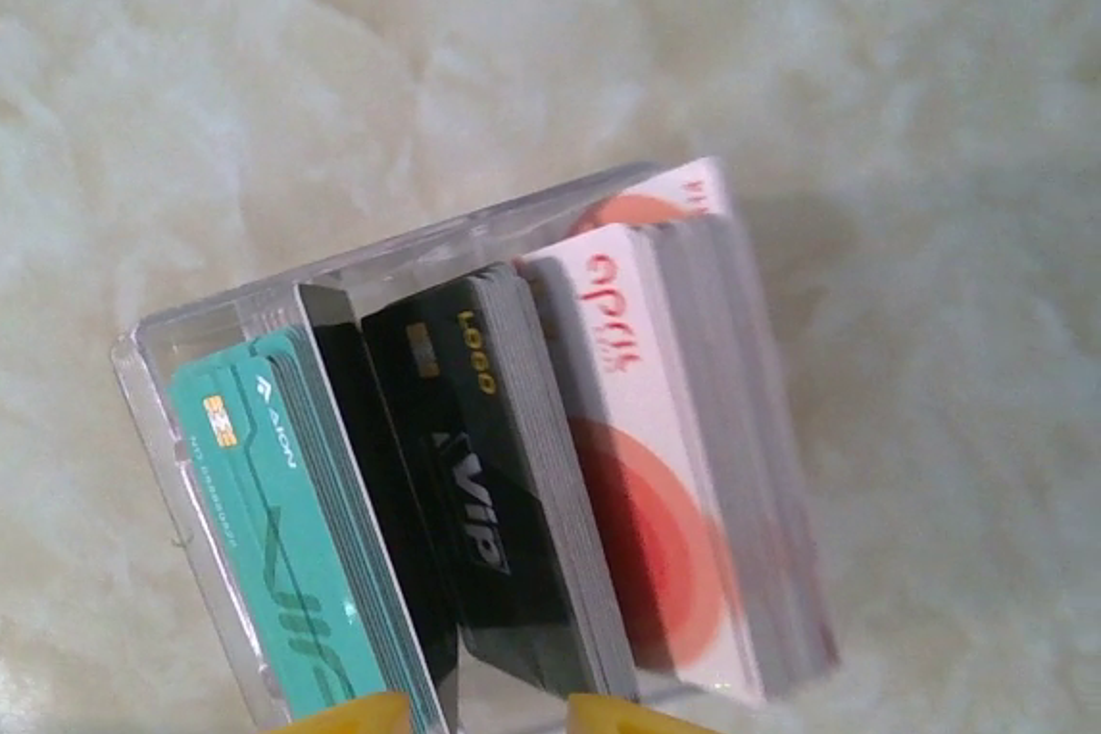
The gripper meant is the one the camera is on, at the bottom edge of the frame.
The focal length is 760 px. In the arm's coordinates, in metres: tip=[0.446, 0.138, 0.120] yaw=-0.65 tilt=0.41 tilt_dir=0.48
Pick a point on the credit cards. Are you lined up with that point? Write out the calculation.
Credit cards: pixel (487, 496)
Spot straight below the gripper: (431, 589)
Offset right in the picture ≈ 0.009 m
Offset up in the picture ≈ 0.021 m
Picture right, in the arm's axes = (cos(yaw), sin(yaw)) = (cos(-0.65), sin(-0.65)) = (0.796, -0.605)
Picture up, in the arm's axes = (-sin(yaw), cos(yaw)) = (0.605, 0.796)
Move = offset right · picture right + offset up · picture up = 0.009 · (0.796, -0.605) + 0.021 · (0.605, 0.796) = (0.020, 0.011) m
Goal = tip + move = (0.446, 0.138) + (0.020, 0.011) = (0.466, 0.149) m
Length of the move = √(0.020² + 0.011²) = 0.023 m
Lined up (within 0.02 m)? 0.023 ≥ 0.02, so no
